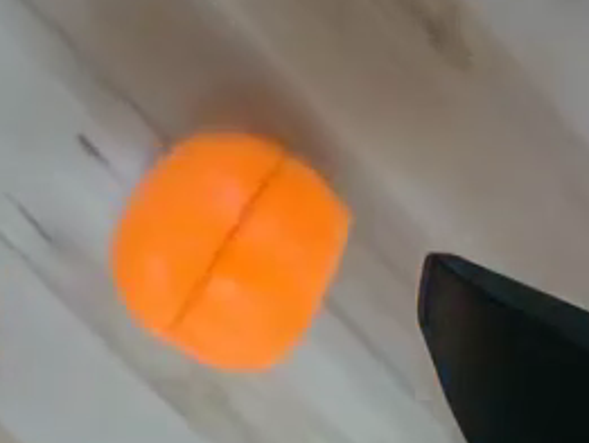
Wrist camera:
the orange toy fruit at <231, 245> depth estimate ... 152 millimeters
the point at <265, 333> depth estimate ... 158 millimeters
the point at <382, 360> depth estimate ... 215 millimeters
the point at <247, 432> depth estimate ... 220 millimeters
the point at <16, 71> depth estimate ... 180 millimeters
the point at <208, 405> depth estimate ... 216 millimeters
